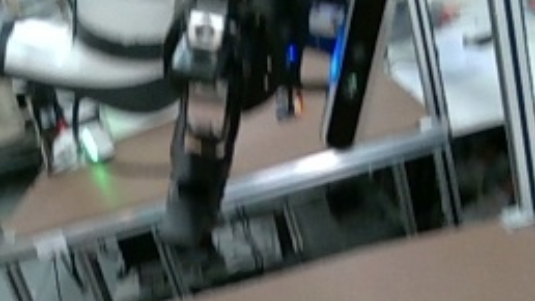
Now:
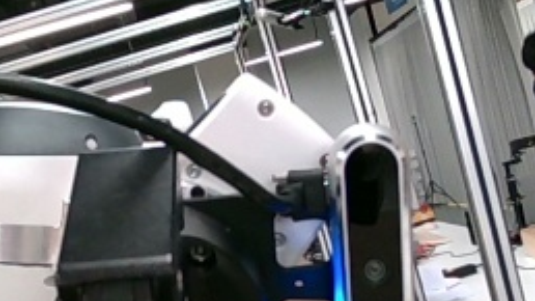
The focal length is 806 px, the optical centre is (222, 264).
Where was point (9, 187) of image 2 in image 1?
moved
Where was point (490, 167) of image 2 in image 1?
out of view
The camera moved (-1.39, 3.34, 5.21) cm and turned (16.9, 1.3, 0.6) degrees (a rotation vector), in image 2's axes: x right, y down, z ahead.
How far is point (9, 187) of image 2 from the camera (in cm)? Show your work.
In image 1: it moved, so can't triangulate
Depth by eye ~ 29.9 cm
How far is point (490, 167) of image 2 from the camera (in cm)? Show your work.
In image 1: out of view, so can't triangulate
Depth by eye ~ 124.9 cm
